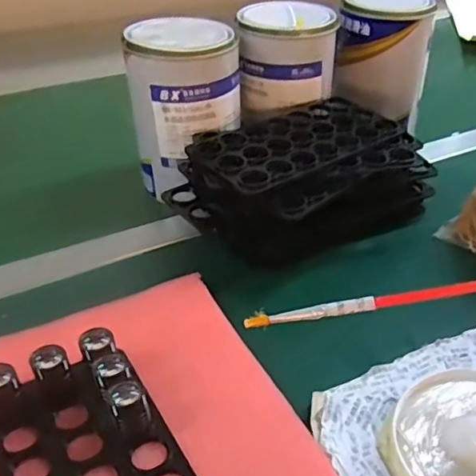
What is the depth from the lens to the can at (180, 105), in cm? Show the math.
Opposite edges: (134, 22), (161, 200)
True size parallel to the image plane ≈ 17.7 cm
Size in pixels = √((161 - 134)² + (200 - 22)²) = 180 px
Focal length ≈ 560 px
Depth = focal length × true size / size in pixels = 560 × 17.7 / 180 = 55.1 cm
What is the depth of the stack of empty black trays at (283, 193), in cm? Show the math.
Opposite edges: (177, 211), (421, 143)
True size parallel to the image plane ≈ 24.2 cm
Size in pixels = √((421 - 177)² + (211 - 143)²) = 253 px
Depth = focal length × true size / size in pixels = 560 × 24.2 / 253 = 53.6 cm
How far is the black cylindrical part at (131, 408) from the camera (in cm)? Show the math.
Opposite edges: (118, 382), (144, 434)
True size parallel to the image plane ≈ 3.6 cm
Size in pixels = √((144 - 118)² + (434 - 382)²) = 58 px
Depth = focal length × true size / size in pixels = 560 × 3.6 / 58 = 34.8 cm
